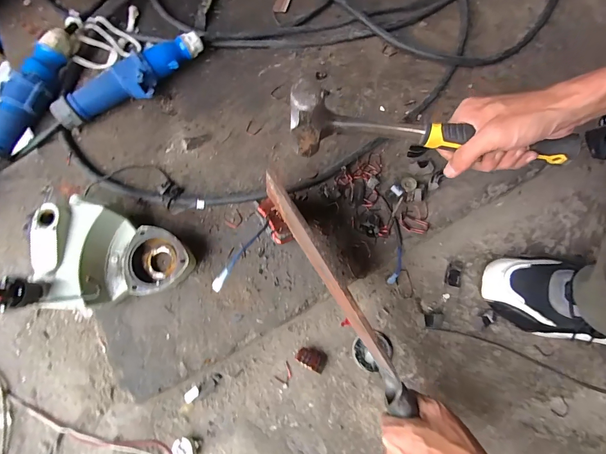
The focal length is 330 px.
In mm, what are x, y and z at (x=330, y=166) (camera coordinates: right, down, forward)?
(39, -88, 473)

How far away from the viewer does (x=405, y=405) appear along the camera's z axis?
329 mm

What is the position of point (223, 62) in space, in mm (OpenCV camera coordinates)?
(-134, -278, 552)

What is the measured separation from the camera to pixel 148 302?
42.0 cm

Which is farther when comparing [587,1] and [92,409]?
[587,1]

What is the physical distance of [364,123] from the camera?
0.350m

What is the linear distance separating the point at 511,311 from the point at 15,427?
2.154ft

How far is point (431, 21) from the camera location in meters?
0.568

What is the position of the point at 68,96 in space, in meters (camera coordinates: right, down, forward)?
(-0.345, -0.191, 0.482)

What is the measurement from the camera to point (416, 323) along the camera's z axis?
455mm

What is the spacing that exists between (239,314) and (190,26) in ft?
1.661

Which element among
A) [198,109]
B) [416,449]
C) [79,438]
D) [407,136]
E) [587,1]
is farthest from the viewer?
[587,1]

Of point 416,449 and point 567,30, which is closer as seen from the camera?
point 416,449

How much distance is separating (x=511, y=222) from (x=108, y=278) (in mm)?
574

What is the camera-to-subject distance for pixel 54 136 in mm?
502

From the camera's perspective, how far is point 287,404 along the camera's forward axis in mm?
424

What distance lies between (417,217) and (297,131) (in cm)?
20.9

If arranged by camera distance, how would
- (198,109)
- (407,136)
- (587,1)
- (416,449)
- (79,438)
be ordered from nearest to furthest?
(416,449), (407,136), (79,438), (198,109), (587,1)

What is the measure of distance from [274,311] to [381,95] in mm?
370

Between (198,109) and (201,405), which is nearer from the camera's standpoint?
(201,405)

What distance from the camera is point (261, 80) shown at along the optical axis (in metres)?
0.534

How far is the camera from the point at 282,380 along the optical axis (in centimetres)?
43.1

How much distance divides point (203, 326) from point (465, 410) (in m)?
0.347
